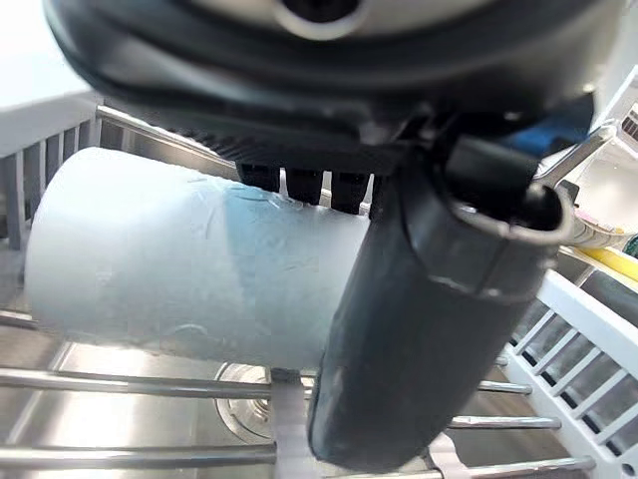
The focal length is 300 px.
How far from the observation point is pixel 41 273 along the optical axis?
82 mm

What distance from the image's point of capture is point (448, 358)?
6.4 centimetres

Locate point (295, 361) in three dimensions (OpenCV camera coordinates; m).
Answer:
(-0.012, 0.035, 0.097)

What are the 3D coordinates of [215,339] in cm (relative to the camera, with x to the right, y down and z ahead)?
(-3.6, 2.7, 9.2)

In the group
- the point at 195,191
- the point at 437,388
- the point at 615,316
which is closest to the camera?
the point at 437,388

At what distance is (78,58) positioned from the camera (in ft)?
0.149

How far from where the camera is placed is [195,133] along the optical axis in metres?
0.061

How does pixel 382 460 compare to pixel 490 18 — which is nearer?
pixel 490 18

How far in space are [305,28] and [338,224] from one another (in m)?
0.062

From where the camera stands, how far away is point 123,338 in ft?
0.299

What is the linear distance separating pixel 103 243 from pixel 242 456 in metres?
0.079

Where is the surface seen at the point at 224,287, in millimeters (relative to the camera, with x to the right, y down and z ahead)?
(-31, 11, 88)

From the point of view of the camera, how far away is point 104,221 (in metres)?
0.088

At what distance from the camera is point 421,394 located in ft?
0.232

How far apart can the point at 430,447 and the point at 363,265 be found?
11.6 centimetres

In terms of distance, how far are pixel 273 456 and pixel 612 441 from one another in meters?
0.227

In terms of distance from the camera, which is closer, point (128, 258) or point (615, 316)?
point (128, 258)

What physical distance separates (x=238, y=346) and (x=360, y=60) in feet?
0.270

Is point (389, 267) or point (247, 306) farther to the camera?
point (247, 306)

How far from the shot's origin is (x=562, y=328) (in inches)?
9.34

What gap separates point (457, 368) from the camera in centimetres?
6.7

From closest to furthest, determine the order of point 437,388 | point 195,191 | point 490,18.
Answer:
1. point 490,18
2. point 437,388
3. point 195,191
